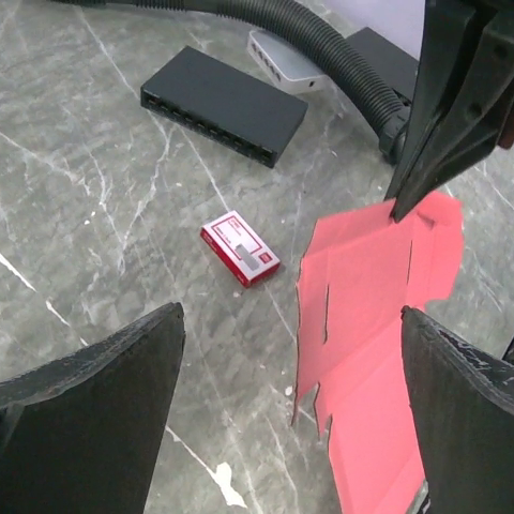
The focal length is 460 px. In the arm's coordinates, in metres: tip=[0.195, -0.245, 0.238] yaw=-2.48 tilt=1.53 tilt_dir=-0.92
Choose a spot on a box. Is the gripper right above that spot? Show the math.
Box: at (230, 238)
Going straight down, the gripper lands at: (208, 468)
Gap right in the picture ≈ -0.008 m, ignoring height (the point only appears right of the landing spot because of the viewpoint)
Gap up in the picture ≈ 0.190 m
Picture right, in the arm's axes = (cos(yaw), sin(yaw)) = (cos(-2.48), sin(-2.48)) = (-0.789, -0.614)
Picture up, in the arm's axes = (-sin(yaw), cos(yaw)) = (0.614, -0.789)
Move = gap right · picture right + gap up · picture up = -0.008 · (-0.789, -0.614) + 0.190 · (0.614, -0.789) = (0.123, -0.145) m
New position = tip + move = (0.195, -0.245) + (0.123, -0.145) = (0.318, -0.390) m
Distance to move = √(0.123² + (-0.145)²) = 0.190 m
Lined up (within 0.02 m)? 0.190 ≥ 0.02, so no
